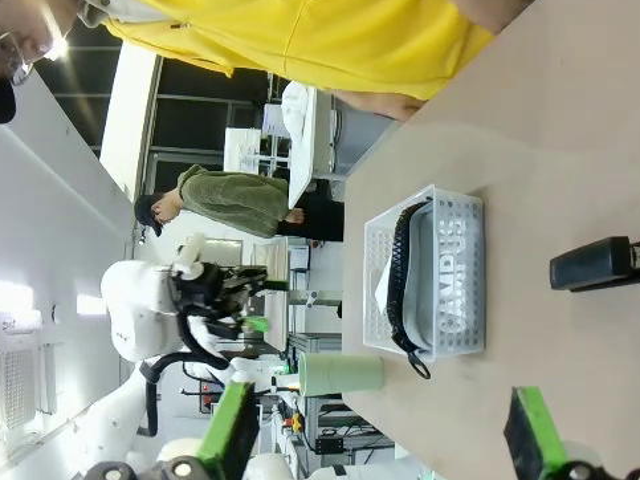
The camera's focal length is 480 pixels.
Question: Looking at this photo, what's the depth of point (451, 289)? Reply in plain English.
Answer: The depth of point (451, 289) is 19.6 inches.

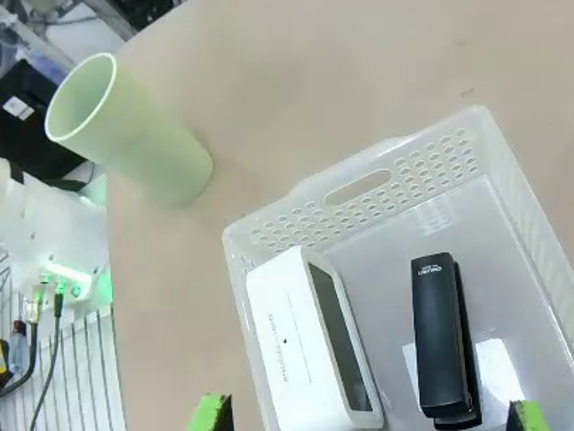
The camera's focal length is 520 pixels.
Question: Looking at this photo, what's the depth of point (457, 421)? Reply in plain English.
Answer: The depth of point (457, 421) is 10.9 inches.

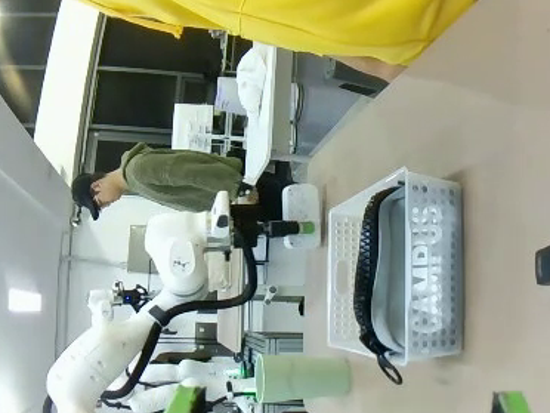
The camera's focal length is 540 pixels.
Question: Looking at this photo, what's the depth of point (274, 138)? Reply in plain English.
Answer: The depth of point (274, 138) is 48.9 inches.

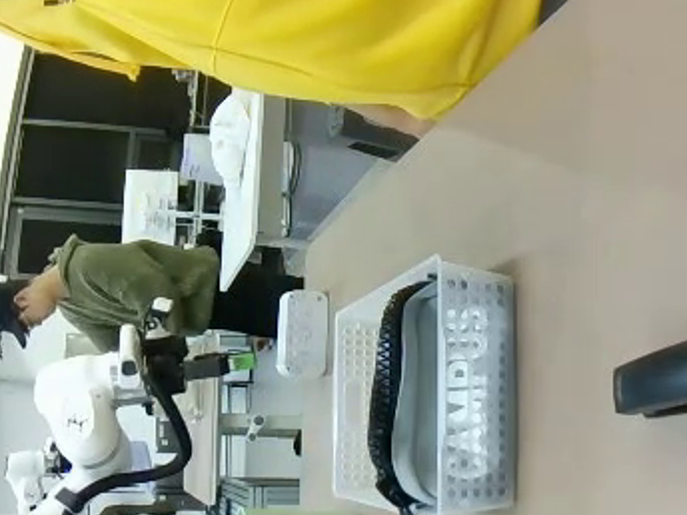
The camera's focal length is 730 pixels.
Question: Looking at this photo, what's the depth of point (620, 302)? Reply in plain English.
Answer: The depth of point (620, 302) is 16.8 inches.

